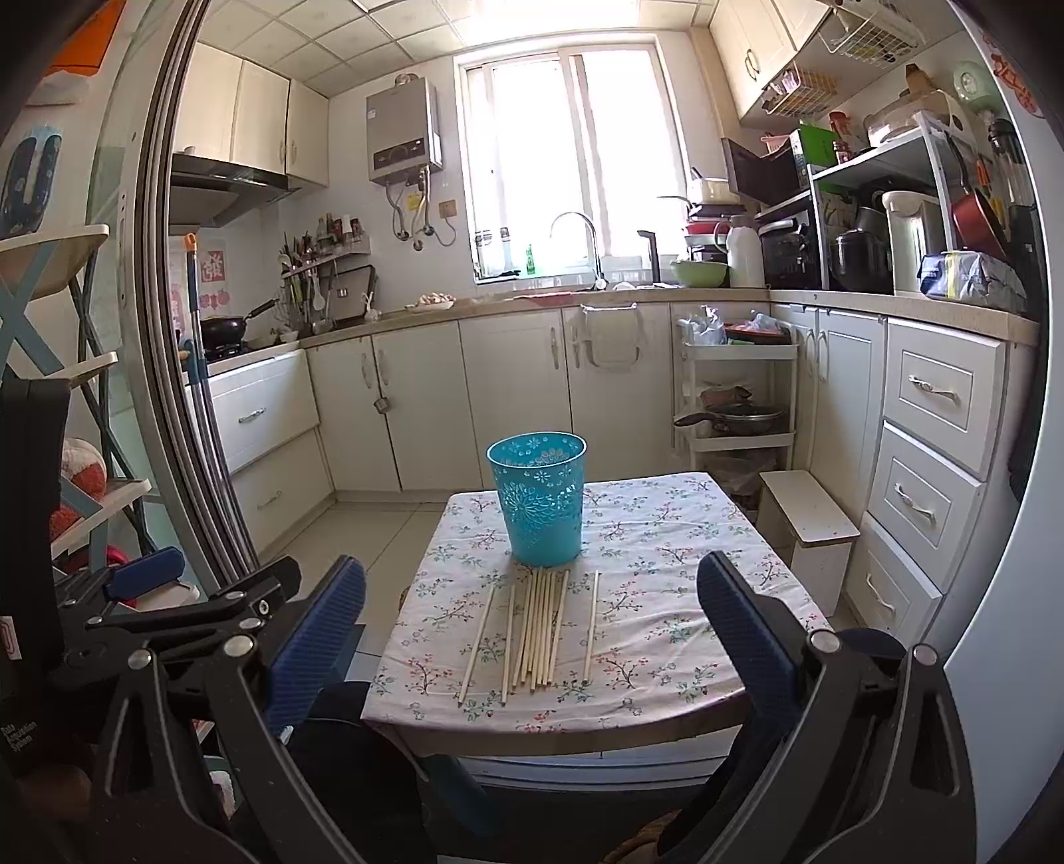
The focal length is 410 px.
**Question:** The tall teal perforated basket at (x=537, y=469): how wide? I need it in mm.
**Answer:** 107 mm

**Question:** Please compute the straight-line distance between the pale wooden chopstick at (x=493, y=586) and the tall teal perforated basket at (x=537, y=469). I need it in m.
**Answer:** 0.170 m

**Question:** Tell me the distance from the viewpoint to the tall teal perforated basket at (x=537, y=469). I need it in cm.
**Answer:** 48.3 cm

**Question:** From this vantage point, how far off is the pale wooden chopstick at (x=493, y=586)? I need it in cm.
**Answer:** 51.4 cm

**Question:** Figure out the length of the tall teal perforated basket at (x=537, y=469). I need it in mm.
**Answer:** 192 mm

